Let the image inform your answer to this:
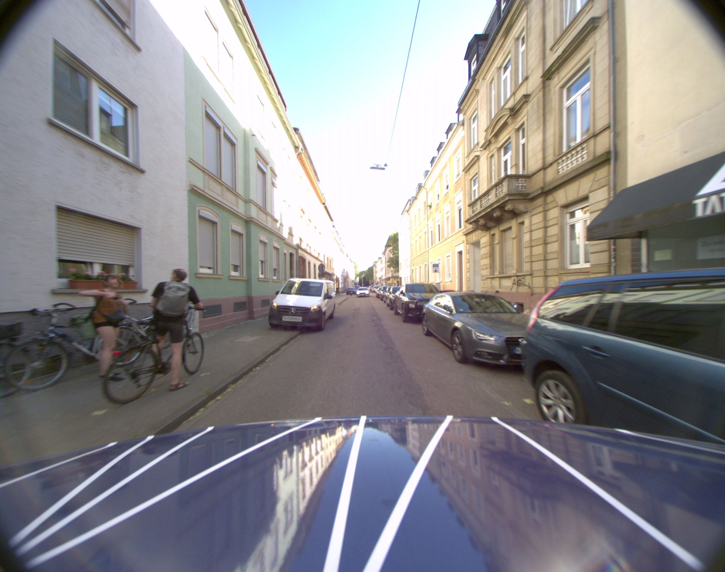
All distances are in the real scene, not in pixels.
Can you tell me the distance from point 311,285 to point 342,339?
9.73 ft

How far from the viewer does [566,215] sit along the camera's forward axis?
27.0 feet

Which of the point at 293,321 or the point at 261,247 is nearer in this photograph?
the point at 293,321

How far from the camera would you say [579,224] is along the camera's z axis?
7.86 m

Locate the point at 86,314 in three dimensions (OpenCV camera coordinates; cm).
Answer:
(-430, 40, 395)

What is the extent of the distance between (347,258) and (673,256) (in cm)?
7423

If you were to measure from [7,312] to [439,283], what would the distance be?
20.3 m

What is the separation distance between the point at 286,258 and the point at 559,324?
1589 centimetres

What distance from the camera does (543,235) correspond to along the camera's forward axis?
8.91m

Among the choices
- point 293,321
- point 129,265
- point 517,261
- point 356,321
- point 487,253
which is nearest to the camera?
point 129,265

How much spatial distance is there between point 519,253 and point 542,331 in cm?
879

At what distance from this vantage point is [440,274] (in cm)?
2250

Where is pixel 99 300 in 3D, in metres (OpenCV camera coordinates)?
(-4.16, 0.19, 4.01)

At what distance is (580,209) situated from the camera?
778 centimetres

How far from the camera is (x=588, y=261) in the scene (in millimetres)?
7773

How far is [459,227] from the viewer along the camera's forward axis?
17.6 metres

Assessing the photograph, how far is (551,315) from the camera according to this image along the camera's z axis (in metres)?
2.91

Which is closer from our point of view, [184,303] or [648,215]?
[184,303]

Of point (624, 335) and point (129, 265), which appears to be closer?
point (624, 335)

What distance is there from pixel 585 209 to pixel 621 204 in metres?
2.17

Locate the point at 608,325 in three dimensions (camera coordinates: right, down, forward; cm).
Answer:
(208, 31, 216)

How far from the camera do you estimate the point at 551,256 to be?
871 cm

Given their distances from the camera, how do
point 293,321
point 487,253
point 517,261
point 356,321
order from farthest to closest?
1. point 487,253
2. point 356,321
3. point 517,261
4. point 293,321
